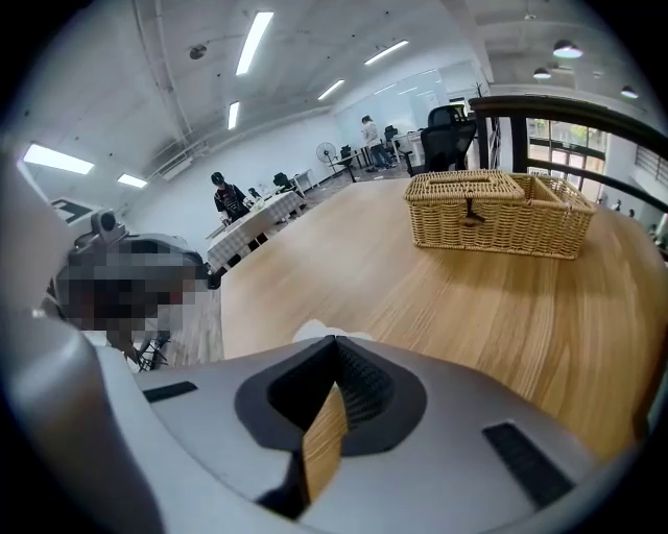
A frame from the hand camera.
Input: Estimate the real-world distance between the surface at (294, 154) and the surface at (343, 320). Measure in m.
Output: Roughly 6.67 m
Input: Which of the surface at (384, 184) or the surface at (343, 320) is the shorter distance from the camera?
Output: The surface at (343, 320)
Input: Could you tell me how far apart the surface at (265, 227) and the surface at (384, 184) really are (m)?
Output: Roughly 1.58 m
